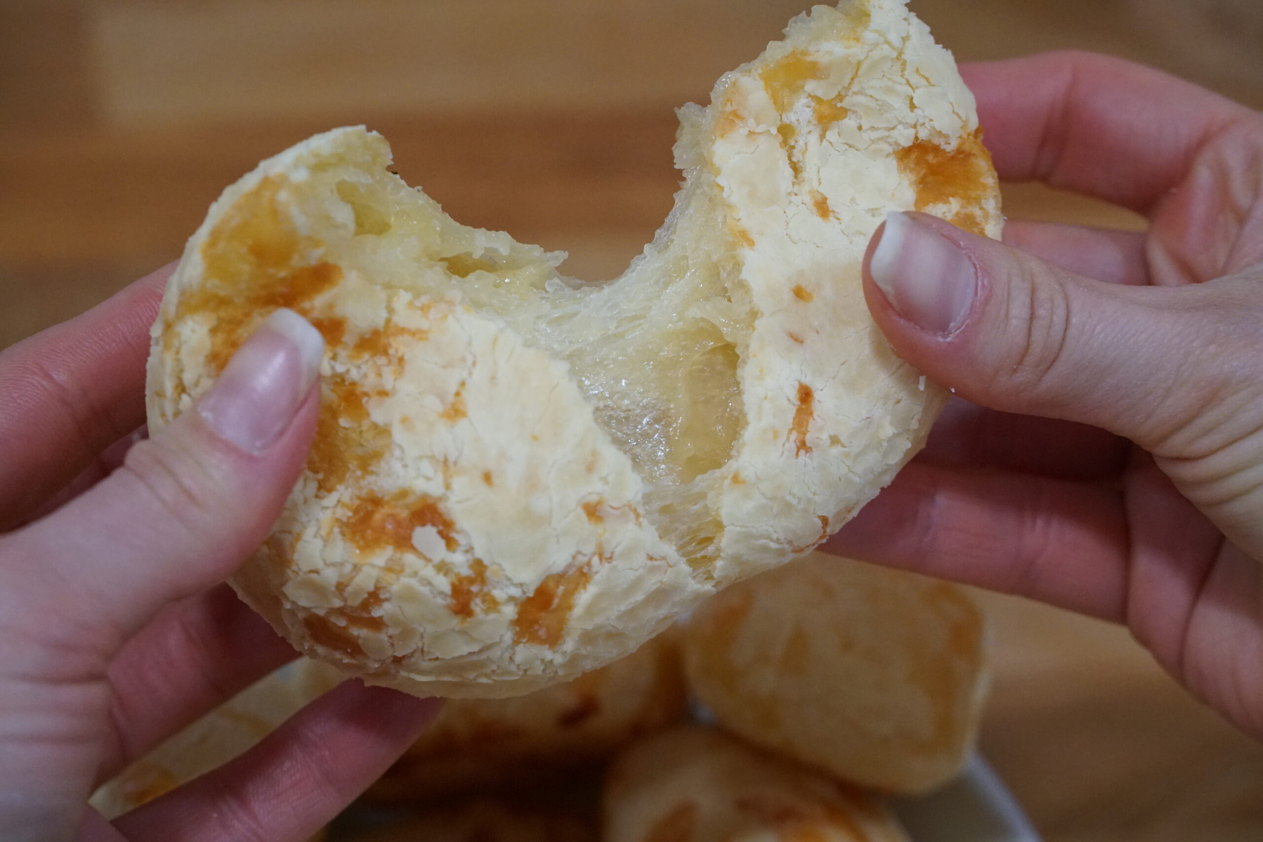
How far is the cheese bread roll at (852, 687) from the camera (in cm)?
80.0
